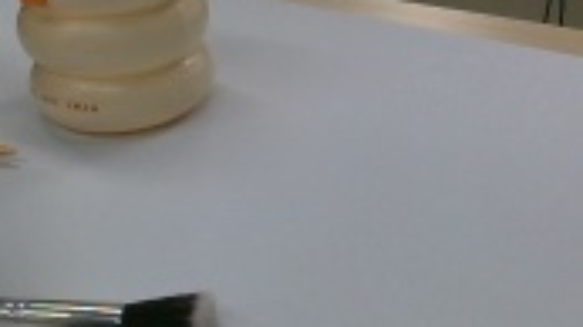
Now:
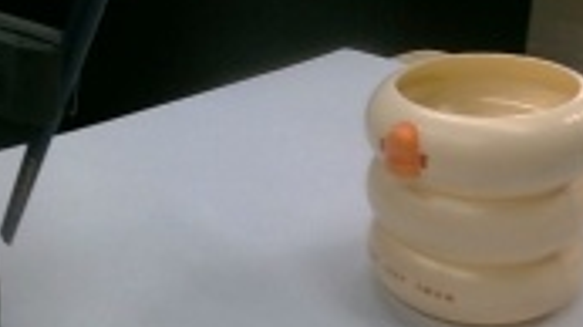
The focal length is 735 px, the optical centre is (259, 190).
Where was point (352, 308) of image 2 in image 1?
[21, 140]
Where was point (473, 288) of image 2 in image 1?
[114, 98]
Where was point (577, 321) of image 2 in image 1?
[207, 120]
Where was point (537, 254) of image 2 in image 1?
[160, 62]
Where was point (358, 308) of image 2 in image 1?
[27, 139]
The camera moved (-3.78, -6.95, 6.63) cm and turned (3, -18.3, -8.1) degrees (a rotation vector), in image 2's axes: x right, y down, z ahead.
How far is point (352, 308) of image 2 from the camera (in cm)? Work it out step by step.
Same point in image 1: (21, 140)
Lens distortion: small
Without the rotation = (21, 140) rotated by (-3, 18.3, 8.1) degrees = (269, 165)
Parallax in y = 165 - 308 = -143 px
Pixels from centre = 165 - 190 = -25 px
Depth = (focal length * move down - pixels from centre * move ahead) / parallax = (735 * (-6.95) - (-25) * 6.63) / (-143) = (-5108.25 - (-165.75)) / (-143) = -4942.5 / (-143) = 34.6 cm
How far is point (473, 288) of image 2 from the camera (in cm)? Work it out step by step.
Same point in image 1: (114, 98)
Lens distortion: small
Without the rotation = (114, 98) rotated by (-3, 18.3, 8.1) degrees = (362, 135)
Parallax in y = 135 - 288 = -153 px
Pixels from centre = 135 - 190 = -55 px
Depth = (focal length * move down - pixels from centre * move ahead) / parallax = (735 * (-6.95) - (-55) * 6.63) / (-153) = (-5108.25 - (-364.65)) / (-153) = -4743.6 / (-153) = 31.0 cm
